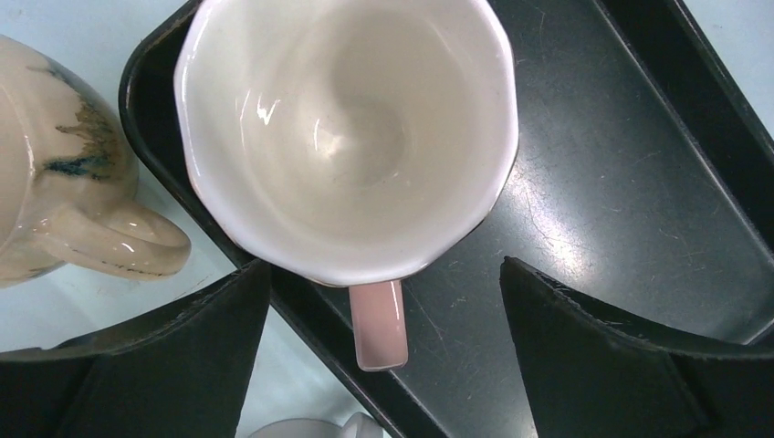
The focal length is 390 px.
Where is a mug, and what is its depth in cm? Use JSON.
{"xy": [331, 79], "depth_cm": 11.7}
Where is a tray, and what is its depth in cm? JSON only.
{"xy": [632, 212], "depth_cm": 21.7}
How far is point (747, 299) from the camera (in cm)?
22.7
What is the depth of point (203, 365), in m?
0.096
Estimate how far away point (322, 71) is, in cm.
11.4
